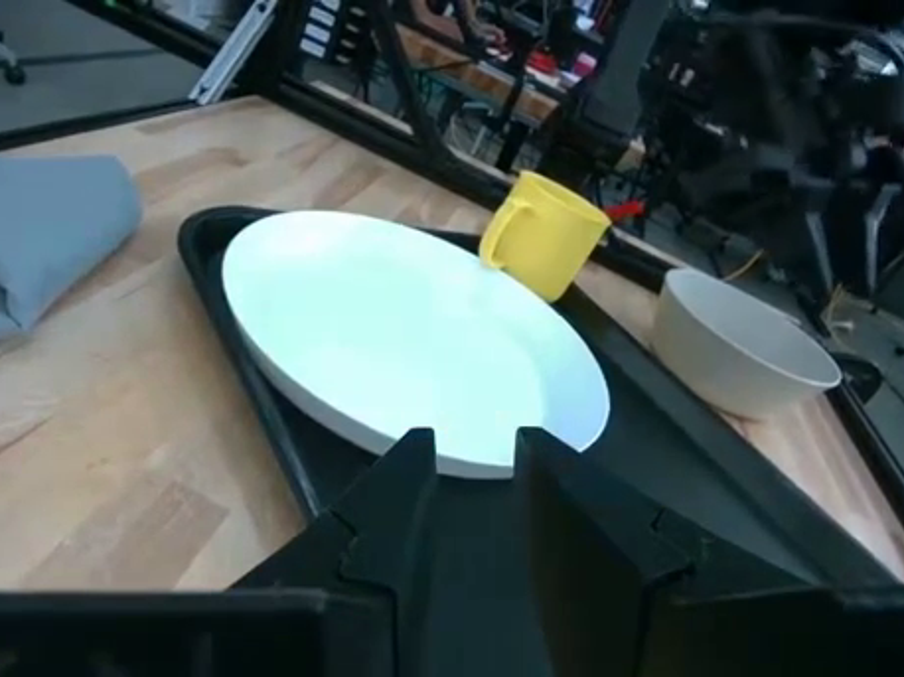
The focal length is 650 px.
(1) Does the tray at [672, 447] need to move down or up in the image so that it reaches the plate at [403, 342]?
Solution: up
(2) Which direction, right or left, takes the gripper closer to the plate at [403, 342]?
Solution: left
(3) Is the plate at [403, 342] to the right of the tray at [672, 447] or to the left of it, in the image?
Solution: left
(4) Which sideways direction is away from the yellow cup for the gripper, left or right?
Solution: left
(5) In this photo, which way must the tray at [672, 447] travel vertically to reach the yellow cup: up or down?
Solution: up
